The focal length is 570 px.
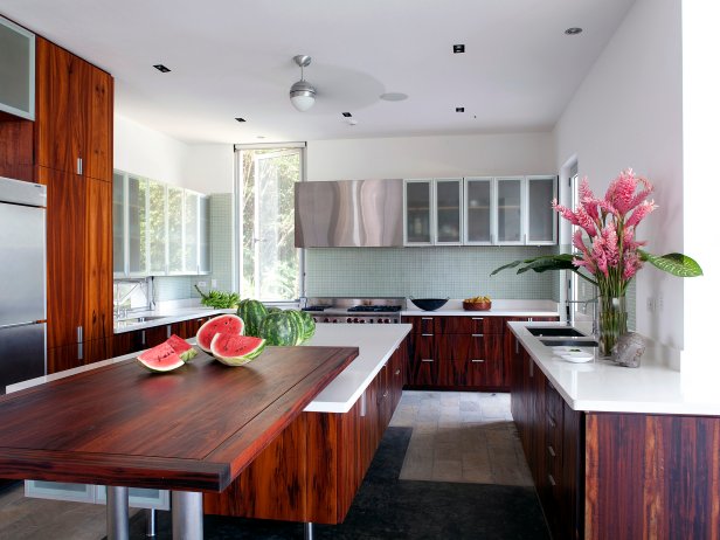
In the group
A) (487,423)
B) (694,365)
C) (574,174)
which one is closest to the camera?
(694,365)

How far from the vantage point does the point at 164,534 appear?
8.84 ft

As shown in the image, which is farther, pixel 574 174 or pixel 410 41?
pixel 574 174

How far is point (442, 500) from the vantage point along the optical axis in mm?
3131

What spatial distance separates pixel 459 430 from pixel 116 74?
386cm

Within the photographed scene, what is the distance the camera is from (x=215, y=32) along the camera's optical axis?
3.60 metres

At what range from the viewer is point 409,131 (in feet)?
20.6

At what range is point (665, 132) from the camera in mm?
2699

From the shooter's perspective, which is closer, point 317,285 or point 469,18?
point 469,18

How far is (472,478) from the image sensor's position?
11.4ft

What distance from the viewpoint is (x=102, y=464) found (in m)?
1.00

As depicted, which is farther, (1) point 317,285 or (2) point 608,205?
(1) point 317,285

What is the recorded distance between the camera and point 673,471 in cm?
185

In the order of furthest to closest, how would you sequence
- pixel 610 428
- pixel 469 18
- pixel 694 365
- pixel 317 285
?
pixel 317 285 → pixel 469 18 → pixel 694 365 → pixel 610 428

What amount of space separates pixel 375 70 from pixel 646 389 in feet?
10.3

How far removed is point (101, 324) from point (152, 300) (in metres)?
1.84

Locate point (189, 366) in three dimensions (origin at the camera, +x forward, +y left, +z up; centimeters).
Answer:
(197, 59, -33)

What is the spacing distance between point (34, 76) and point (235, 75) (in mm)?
1390

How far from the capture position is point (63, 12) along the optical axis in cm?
332

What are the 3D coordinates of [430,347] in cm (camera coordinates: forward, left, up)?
(595, -74, -82)

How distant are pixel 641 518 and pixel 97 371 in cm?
185

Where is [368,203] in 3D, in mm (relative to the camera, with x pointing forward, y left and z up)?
(6258, -97, 729)

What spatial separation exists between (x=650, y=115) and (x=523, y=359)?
1.65 meters
